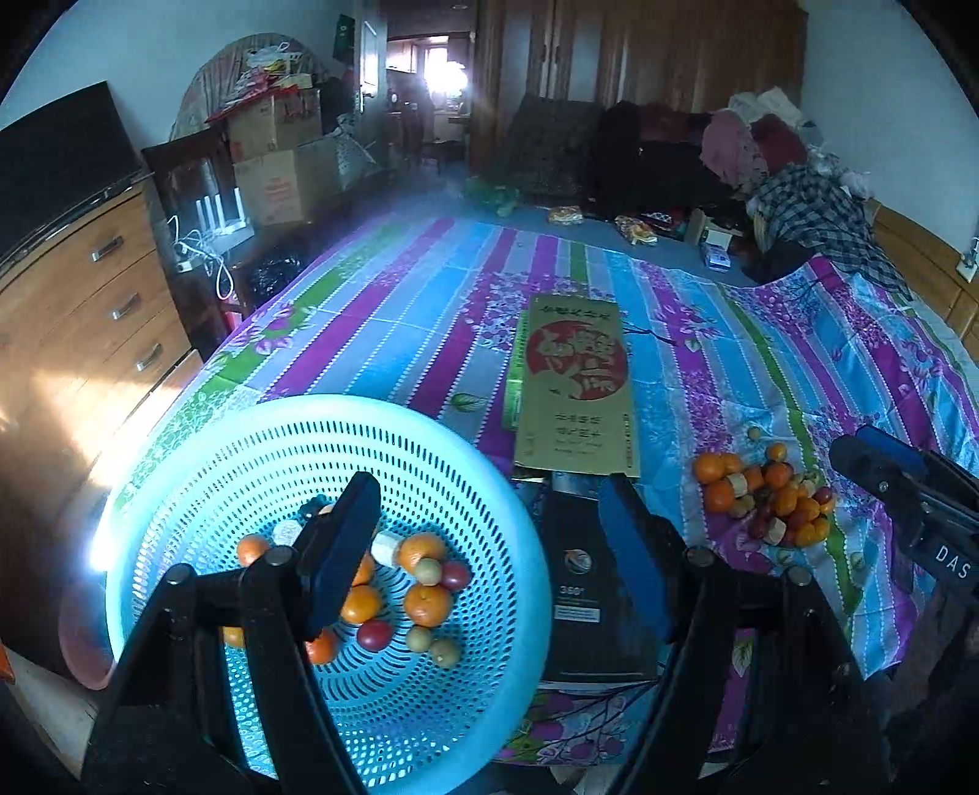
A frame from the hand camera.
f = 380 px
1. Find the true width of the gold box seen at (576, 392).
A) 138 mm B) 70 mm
A) 138 mm
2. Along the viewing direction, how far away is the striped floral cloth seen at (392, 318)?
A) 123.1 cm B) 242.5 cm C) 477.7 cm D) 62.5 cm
D) 62.5 cm
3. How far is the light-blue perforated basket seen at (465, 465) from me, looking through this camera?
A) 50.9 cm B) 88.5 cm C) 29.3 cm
C) 29.3 cm
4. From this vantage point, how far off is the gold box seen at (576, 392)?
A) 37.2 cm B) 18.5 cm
A) 37.2 cm
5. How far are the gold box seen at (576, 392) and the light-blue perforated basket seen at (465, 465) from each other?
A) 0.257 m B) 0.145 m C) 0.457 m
B) 0.145 m
